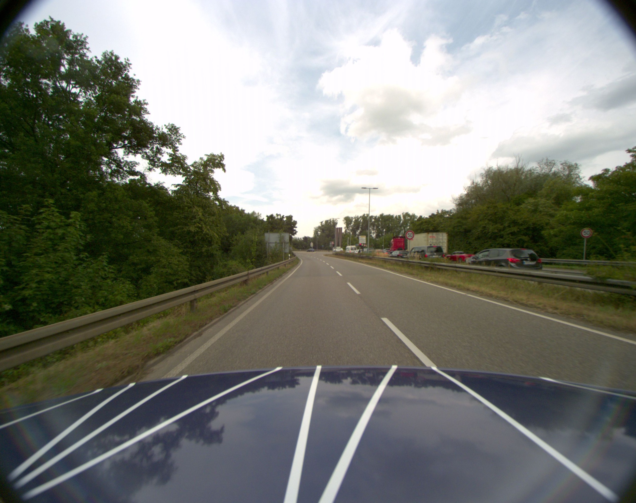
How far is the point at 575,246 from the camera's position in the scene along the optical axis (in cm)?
2179

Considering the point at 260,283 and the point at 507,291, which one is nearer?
the point at 507,291

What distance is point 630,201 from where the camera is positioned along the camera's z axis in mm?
18575

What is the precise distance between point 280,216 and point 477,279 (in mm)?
39260

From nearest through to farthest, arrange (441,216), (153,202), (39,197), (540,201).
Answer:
(39,197), (153,202), (540,201), (441,216)

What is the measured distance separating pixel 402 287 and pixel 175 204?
1959 cm

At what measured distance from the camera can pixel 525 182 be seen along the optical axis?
38.6m

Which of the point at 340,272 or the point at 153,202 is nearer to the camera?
the point at 340,272

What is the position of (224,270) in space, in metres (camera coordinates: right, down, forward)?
(-7.77, 1.37, 18.30)

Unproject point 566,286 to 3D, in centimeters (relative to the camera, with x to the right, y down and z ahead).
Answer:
(663, 86, 598)

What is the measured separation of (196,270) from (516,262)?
856 inches

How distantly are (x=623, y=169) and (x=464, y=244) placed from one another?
745 inches

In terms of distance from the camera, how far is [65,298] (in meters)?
7.15

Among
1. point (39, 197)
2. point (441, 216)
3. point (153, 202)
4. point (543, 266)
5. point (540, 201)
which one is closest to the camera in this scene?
point (543, 266)

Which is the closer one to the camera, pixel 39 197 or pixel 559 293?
pixel 559 293

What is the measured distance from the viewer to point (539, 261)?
1110 cm

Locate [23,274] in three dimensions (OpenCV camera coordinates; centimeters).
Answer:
(-880, 61, 666)

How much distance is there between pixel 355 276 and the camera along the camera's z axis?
14096 millimetres

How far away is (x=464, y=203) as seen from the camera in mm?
51253

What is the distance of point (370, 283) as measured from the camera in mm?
11017

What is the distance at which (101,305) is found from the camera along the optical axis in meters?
7.51

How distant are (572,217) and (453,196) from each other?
3602 cm

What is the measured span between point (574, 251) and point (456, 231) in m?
16.0
